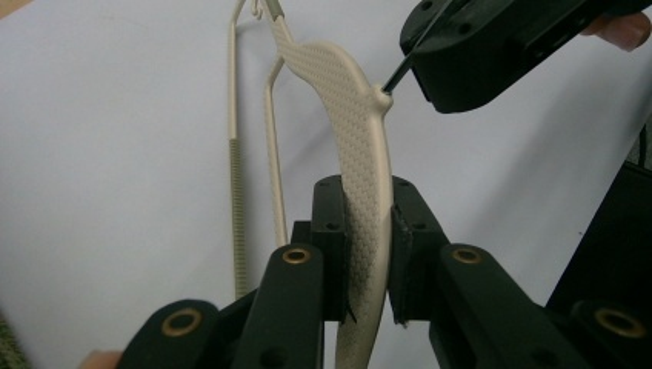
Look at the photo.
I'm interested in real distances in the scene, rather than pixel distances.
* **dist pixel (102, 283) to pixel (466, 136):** 23.3 centimeters
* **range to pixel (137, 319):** 17.6 centimeters
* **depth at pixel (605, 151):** 19.6 centimeters
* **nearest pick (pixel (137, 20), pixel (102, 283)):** Pixel (102, 283)
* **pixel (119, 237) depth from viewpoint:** 19.9 centimeters
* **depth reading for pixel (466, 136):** 21.0 centimeters
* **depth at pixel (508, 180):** 19.3 centimeters
